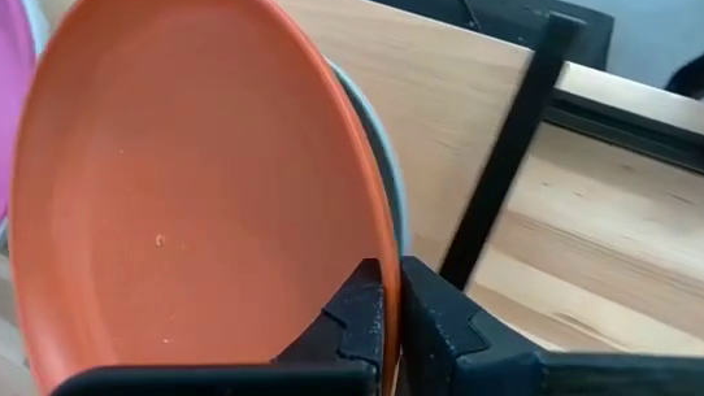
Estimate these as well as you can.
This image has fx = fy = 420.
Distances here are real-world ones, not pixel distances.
The distance from the spot at 61,64 to the spot at 534,240 is 289 mm.
The distance from the spot at 152,135 to the spot at 434,295 is 135 mm.
The distance from the spot at 400,334 to the spot at 326,181 is 49 mm.
From the viewpoint of this photo, the spot at 434,295 is 82 mm away.
